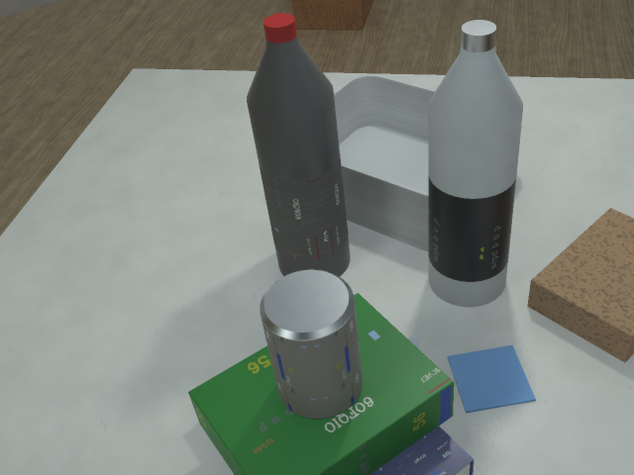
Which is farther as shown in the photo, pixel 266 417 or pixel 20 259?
pixel 20 259

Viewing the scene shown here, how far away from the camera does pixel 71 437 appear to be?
2.398 ft

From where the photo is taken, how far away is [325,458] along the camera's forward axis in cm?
58.1

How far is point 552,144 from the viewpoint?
1009mm

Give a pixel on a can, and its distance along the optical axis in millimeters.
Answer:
[313, 342], 540 millimeters

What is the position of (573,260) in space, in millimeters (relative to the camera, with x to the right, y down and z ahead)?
(277, 25, 781)

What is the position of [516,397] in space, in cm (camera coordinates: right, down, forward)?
(19.5, 15.6, 70.7)

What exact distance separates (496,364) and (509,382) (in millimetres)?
25

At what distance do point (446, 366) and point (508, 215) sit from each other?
0.168m

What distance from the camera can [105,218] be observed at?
99.1cm

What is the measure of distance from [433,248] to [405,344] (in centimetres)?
15.6

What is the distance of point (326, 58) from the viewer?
9.128 ft

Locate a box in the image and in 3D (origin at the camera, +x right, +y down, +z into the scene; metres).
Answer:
(340, 440), at (0.019, 0.166, 0.592)

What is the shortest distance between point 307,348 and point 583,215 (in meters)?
0.500

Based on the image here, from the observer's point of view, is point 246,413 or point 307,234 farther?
point 307,234

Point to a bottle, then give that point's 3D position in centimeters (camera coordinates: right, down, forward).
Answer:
(473, 172), at (14.7, -6.1, 68.0)

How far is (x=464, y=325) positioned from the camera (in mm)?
785

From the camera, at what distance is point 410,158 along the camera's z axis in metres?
1.014

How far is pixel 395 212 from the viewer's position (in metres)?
0.868

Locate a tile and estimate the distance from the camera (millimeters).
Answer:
(490, 379), 725 millimeters
